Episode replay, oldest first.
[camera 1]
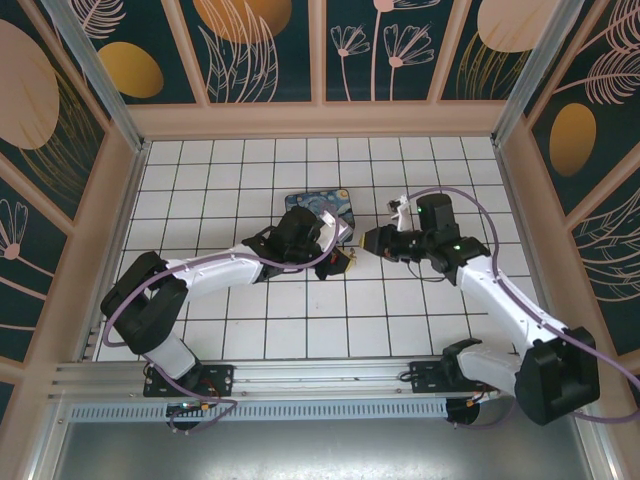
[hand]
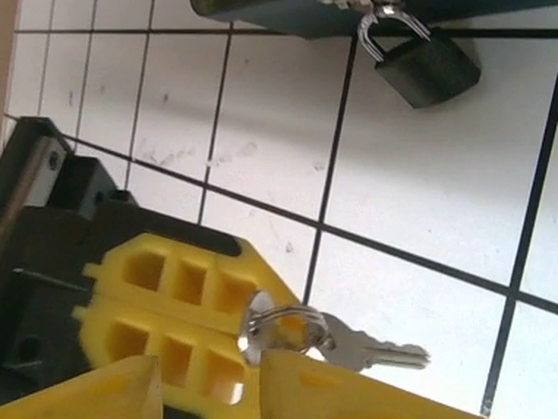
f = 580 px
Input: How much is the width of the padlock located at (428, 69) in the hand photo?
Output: ~3 cm
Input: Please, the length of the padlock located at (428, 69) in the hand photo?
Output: ~5 cm
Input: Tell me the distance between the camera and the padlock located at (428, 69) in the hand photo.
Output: ~23 cm
